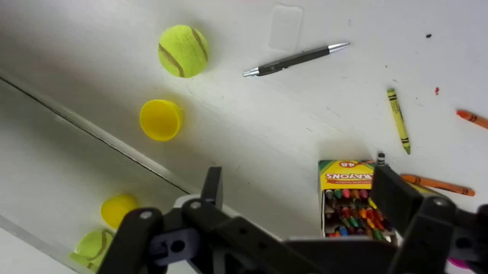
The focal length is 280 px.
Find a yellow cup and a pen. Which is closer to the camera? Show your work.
Yellow cup: at (160, 117), depth ≈ 40.4 cm
Pen: at (312, 54), depth ≈ 34.5 cm
Comparison: 34.5 < 40.4
Closer to the camera: pen
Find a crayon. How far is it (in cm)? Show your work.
Location: (392, 94)
Opposite edges: (390, 88), (409, 154)
Span in pixels = sqrt((409 - 390)^2 + (154 - 88)^2) = 69 px
Real span ≈ 9.0 cm
Depth = focal length * real span / span in pixels = 280 * 9.0 / 69 = 36.5 cm
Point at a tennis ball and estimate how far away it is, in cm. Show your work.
Location: (183, 46)
Opposite edges: (183, 25), (183, 77)
Span in pixels = 77 - 25 = 52 px
Real span ≈ 6.0 cm
Depth = focal length * real span / span in pixels = 280 * 6.0 / 52 = 32.3 cm
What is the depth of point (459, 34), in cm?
31.1
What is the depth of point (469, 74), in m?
0.321
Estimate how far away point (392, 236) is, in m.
0.288
